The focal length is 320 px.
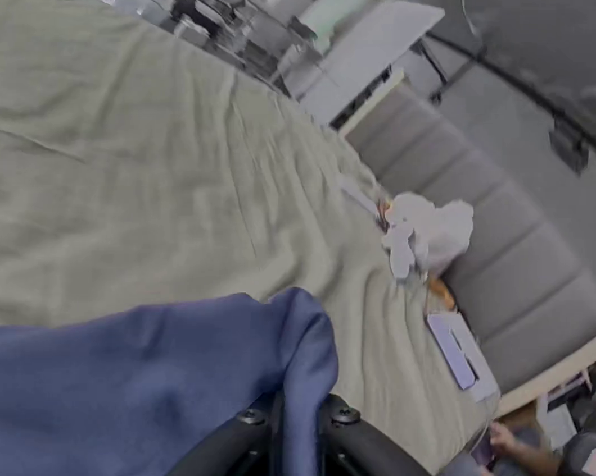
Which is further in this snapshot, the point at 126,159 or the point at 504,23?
the point at 504,23

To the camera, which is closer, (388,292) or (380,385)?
(380,385)

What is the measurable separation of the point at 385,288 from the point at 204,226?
349 millimetres

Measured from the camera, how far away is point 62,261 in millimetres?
190

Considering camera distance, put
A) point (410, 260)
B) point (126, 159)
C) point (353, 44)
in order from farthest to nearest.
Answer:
1. point (353, 44)
2. point (410, 260)
3. point (126, 159)

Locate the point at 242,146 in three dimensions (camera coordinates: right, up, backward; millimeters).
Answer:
(-97, 161, -543)

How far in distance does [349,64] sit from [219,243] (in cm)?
326.4

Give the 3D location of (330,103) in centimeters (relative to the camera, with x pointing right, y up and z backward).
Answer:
(31.1, 133.7, -296.4)

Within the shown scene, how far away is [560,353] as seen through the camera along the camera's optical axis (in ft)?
1.787

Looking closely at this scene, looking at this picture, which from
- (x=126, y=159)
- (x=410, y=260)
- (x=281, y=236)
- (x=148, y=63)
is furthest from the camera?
(x=410, y=260)

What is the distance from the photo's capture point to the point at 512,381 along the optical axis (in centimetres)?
61.0

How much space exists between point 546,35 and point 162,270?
4.982 ft

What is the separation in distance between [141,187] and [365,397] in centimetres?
32.7

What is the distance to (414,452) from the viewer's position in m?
0.299

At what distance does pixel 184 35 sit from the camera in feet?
8.824

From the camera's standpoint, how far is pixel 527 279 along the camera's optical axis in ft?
2.144

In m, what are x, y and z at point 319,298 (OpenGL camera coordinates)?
(0.026, -0.074, -0.384)

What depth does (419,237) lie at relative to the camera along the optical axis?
737 mm

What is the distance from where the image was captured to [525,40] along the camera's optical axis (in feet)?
3.040

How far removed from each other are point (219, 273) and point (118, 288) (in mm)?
105

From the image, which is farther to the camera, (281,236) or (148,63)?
(148,63)

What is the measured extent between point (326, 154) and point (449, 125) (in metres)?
0.442

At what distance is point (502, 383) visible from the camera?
24.63 inches
